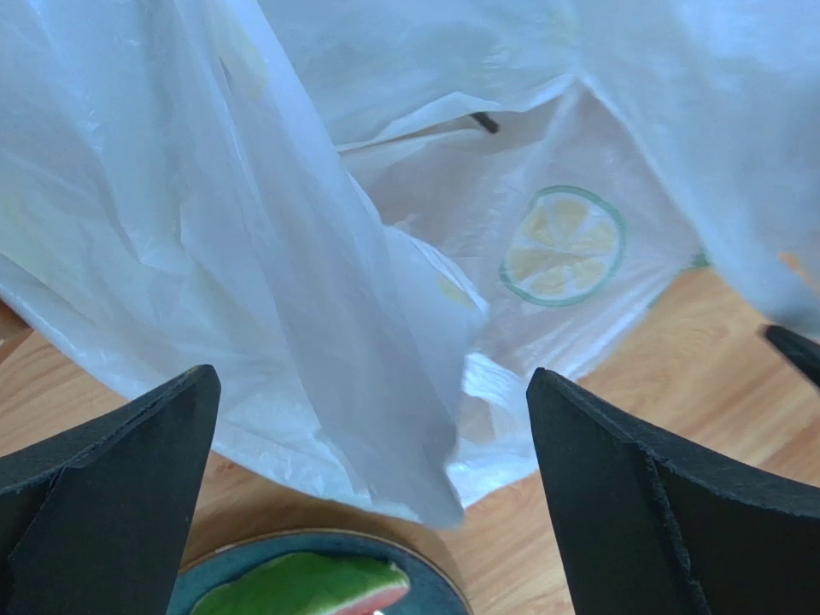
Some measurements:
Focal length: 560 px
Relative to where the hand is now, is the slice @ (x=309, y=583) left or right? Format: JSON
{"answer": "left"}
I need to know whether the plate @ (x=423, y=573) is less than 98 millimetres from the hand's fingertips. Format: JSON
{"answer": false}
